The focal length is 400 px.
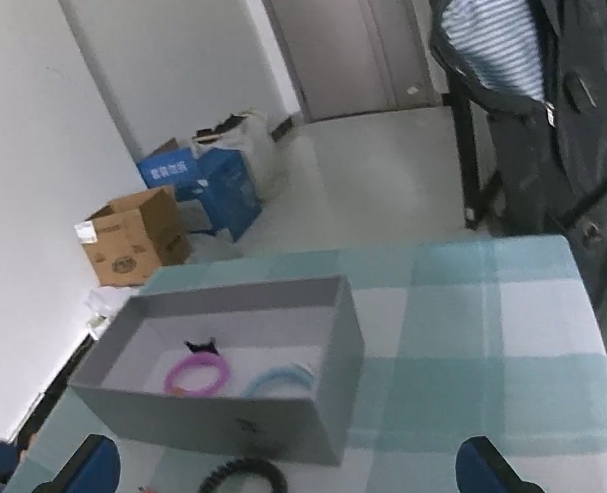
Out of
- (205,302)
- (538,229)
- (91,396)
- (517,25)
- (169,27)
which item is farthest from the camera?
(169,27)

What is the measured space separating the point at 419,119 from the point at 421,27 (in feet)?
1.865

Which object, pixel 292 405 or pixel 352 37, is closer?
pixel 292 405

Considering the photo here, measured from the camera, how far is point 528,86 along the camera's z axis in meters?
0.331

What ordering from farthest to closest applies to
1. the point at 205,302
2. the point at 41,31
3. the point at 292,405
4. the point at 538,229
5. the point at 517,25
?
1. the point at 41,31
2. the point at 538,229
3. the point at 517,25
4. the point at 205,302
5. the point at 292,405

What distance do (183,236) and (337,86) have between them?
1.682 meters

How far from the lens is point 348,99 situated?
7.906ft

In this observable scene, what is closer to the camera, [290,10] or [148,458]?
[148,458]

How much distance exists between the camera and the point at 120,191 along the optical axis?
124.8 cm

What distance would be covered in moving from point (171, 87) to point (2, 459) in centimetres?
165.6

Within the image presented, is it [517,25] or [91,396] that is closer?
[91,396]

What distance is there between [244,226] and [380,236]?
20.48 inches

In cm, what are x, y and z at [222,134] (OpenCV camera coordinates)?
(-29.5, -42.4, 144.5)

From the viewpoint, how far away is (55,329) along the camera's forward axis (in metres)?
0.980

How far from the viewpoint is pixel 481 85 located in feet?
1.065

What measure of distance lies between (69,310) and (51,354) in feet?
0.467

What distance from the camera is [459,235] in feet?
3.506

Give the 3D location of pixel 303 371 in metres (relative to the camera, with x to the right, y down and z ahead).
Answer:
(0.000, 0.081, 0.252)

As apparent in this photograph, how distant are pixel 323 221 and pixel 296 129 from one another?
52.02 inches

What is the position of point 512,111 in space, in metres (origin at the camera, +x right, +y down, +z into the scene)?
(0.202, -0.140, 0.343)

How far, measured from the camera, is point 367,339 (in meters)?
0.278

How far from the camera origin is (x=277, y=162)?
66.58 inches

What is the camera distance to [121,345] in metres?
0.284
